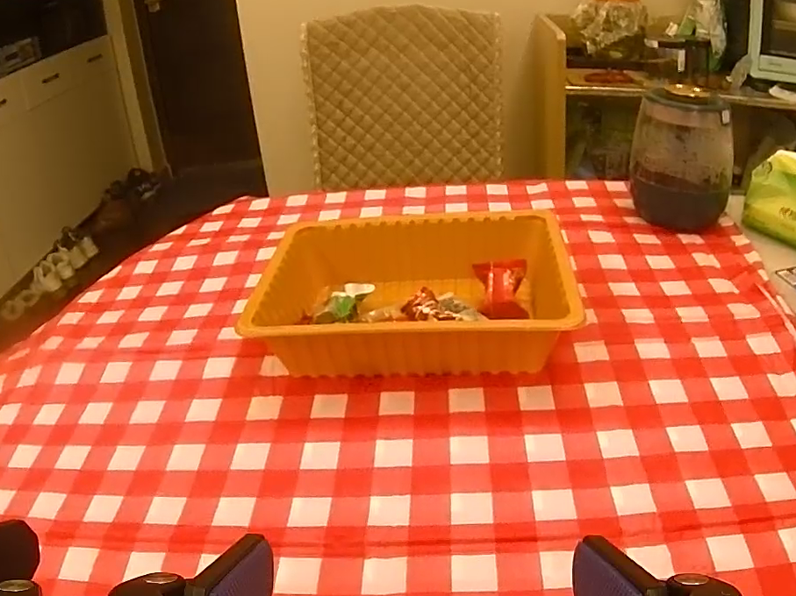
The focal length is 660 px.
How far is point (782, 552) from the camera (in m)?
0.374
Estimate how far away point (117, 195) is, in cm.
284.6
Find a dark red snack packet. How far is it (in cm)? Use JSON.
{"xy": [500, 280], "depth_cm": 59.5}
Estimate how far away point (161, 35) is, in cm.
284.3
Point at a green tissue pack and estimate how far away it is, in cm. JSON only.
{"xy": [787, 188], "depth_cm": 68.8}
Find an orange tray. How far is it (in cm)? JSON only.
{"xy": [403, 251], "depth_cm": 65.8}
